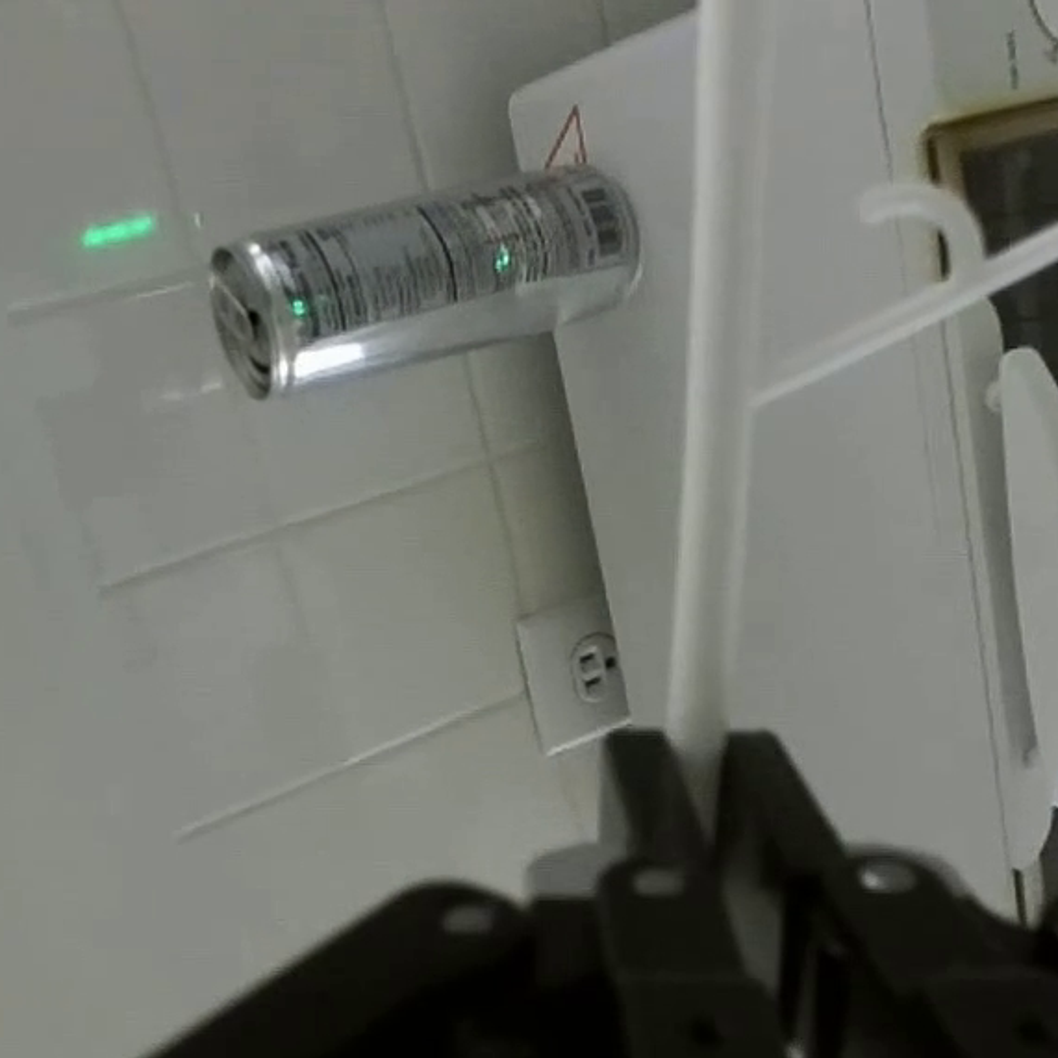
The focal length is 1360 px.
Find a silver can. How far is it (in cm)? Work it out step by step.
Position in the image: (352, 293)
Endpoints: (218, 326), (636, 226)
Apparent size = sqrt((636 - 218)^2 + (326 - 226)^2) = 430 px
Real size ≈ 16.3 cm
Depth = focal length * real size / apparent size = 1360 * 16.3 / 430 = 51.6 cm
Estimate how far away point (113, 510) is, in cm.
56.3
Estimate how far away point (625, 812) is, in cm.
15.0
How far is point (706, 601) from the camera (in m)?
0.161
